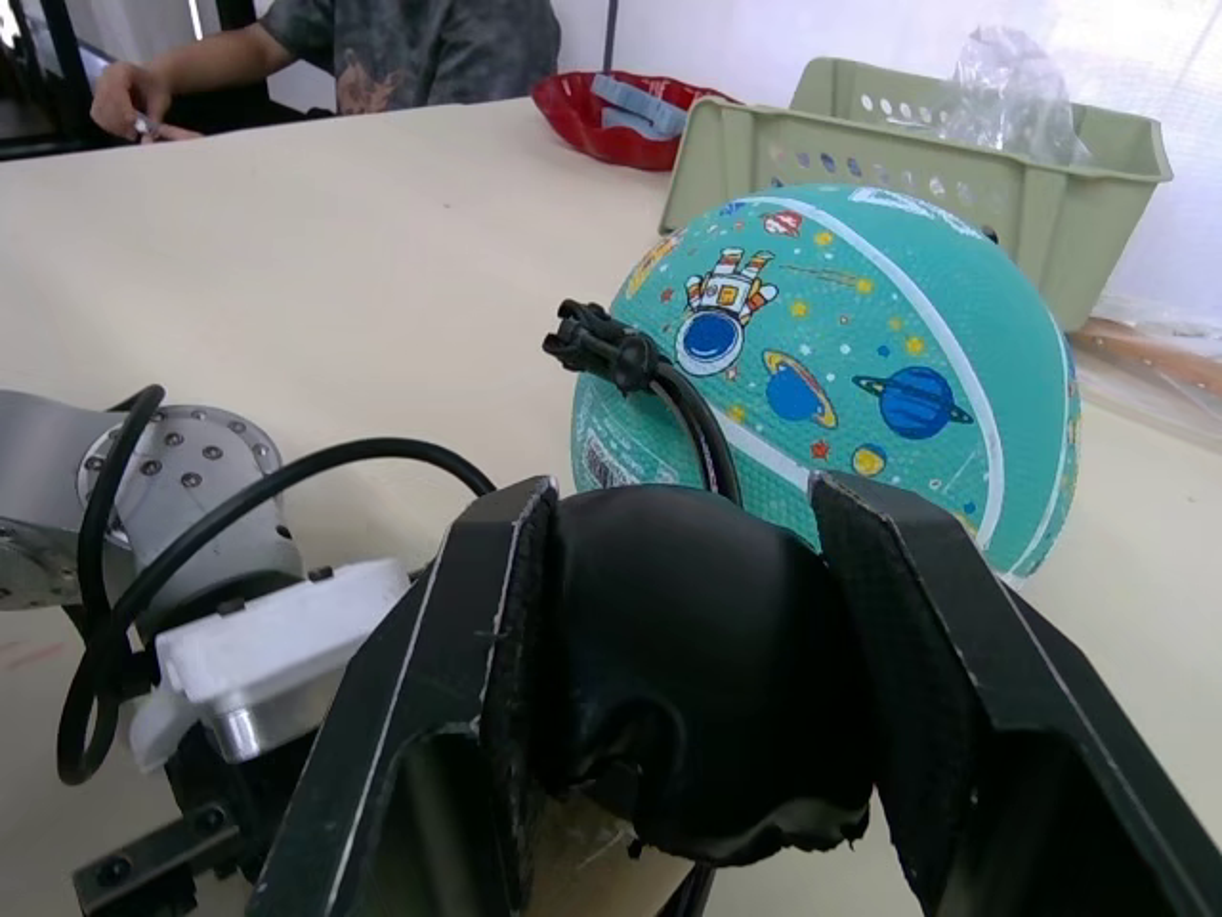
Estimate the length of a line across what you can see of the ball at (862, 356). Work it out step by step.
True size ≈ 14.5 cm
Endpoints: (751, 195), (1013, 576)
Size in pixels = √((1013 - 751)² + (576 - 195)²) = 462 px
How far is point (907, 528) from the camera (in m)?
0.071
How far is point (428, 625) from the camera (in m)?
0.064
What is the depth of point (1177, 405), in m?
0.456
